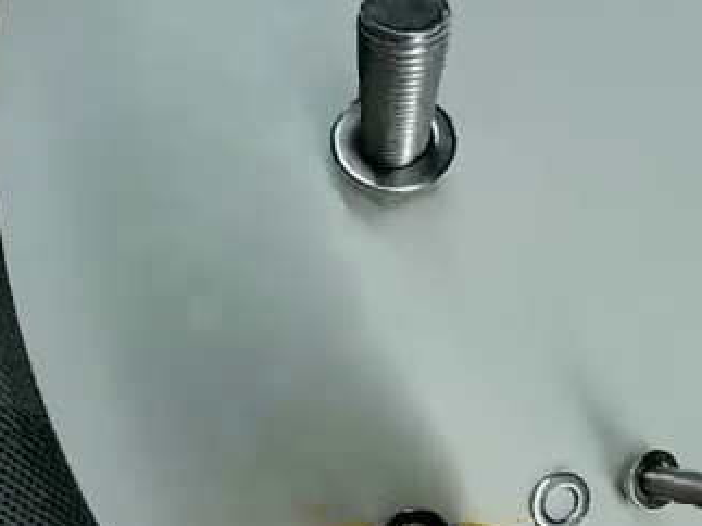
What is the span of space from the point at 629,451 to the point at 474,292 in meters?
0.071

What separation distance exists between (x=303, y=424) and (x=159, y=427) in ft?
0.151

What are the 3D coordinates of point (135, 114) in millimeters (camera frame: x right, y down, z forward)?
(-85, -61, 162)

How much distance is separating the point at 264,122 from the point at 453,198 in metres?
0.070

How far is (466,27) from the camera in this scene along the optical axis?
165 mm

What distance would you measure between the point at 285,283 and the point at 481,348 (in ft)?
0.200

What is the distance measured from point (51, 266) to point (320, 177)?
106mm

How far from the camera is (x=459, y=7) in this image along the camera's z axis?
0.169 meters

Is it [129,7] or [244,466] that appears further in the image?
[129,7]

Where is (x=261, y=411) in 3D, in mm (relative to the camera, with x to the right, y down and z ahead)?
(-26, 42, 127)

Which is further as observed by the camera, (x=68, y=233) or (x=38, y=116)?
(x=38, y=116)

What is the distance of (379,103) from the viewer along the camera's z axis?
106 mm

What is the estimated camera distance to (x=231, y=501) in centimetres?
11.9

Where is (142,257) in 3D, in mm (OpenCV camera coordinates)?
(-70, -4, 144)

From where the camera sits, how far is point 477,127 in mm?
150

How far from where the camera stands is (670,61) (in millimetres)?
160

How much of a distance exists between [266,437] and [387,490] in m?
0.038

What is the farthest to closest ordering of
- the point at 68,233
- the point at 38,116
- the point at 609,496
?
the point at 38,116, the point at 68,233, the point at 609,496

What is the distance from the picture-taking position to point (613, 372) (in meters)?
0.123

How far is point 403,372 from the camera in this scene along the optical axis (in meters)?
0.128

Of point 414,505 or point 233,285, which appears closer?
point 414,505

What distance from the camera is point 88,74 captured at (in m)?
0.173

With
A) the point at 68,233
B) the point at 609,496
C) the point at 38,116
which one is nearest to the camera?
the point at 609,496
